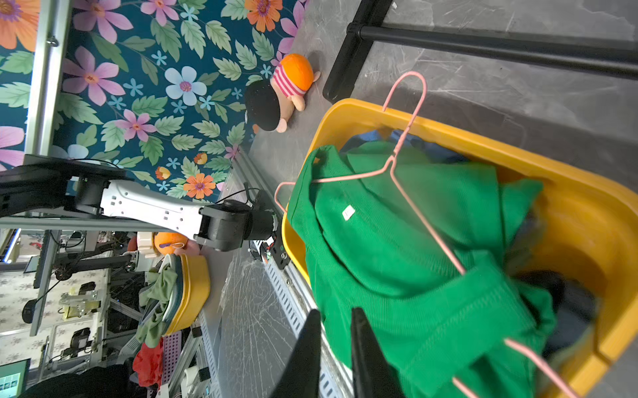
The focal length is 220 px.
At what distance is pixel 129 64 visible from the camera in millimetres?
497

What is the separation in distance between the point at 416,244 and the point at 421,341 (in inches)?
2.63

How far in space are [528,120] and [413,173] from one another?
14.4cm

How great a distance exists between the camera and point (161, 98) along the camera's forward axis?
0.561 m

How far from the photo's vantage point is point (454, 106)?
11.60 inches

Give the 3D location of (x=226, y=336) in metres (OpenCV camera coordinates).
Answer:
(-0.283, 0.364, 0.610)

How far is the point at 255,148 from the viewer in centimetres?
66.1

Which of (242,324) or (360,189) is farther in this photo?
(242,324)

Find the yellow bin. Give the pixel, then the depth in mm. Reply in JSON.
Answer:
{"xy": [587, 224], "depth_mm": 189}

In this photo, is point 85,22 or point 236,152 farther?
point 236,152

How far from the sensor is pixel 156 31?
49.4 centimetres

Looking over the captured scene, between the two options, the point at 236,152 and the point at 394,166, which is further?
the point at 236,152

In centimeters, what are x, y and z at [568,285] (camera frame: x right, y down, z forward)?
(17.4, 6.2, 16.3)

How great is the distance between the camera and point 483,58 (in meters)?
0.278

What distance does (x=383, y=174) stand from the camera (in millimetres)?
240

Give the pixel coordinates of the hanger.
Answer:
(403, 193)

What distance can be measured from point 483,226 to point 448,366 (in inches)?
3.97

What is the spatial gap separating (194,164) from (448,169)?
72.1 cm

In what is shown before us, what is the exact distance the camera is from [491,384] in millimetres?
153
